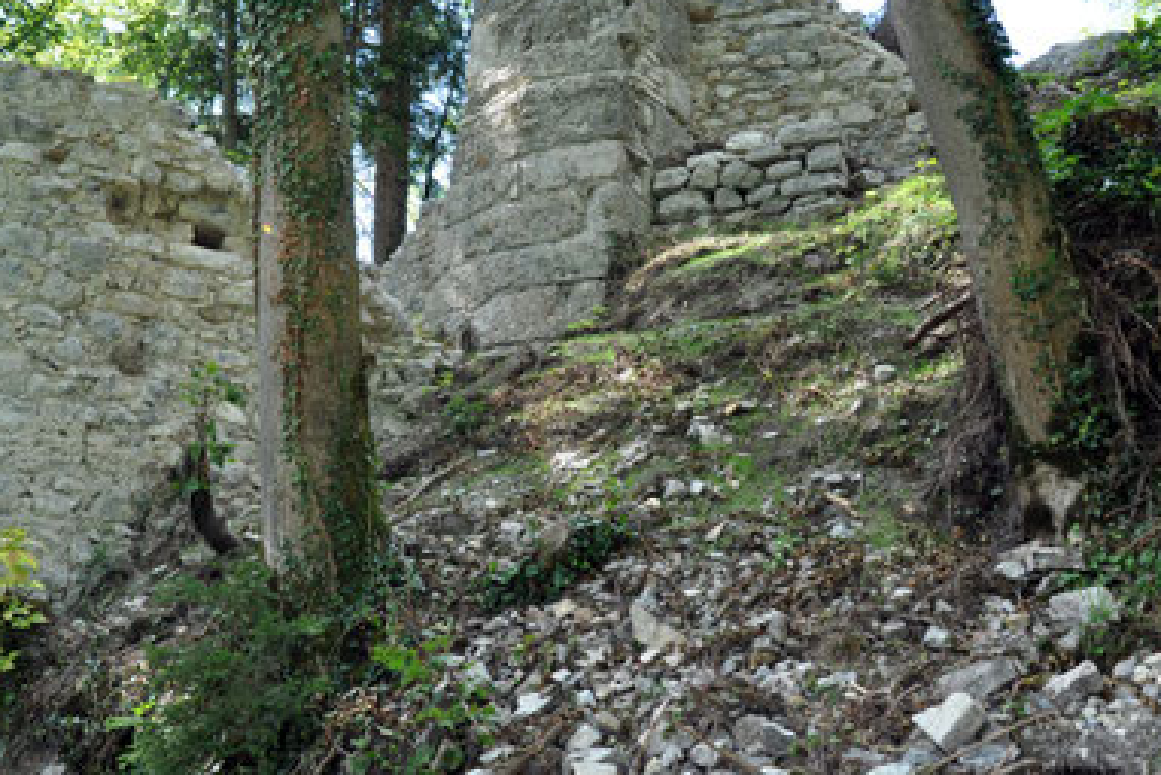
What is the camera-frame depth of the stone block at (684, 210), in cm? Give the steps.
Opposite edges: (654, 212), (713, 206)
True size parallel to the image plane ≈ 40.5 cm
Size in the image = √((713 − 654)² + (212 − 206)²) = 59 px
Focal length ≈ 1270 px
Depth = focal length × true size / size in the image = 1270 × 40.5 / 59 = 871.8 cm
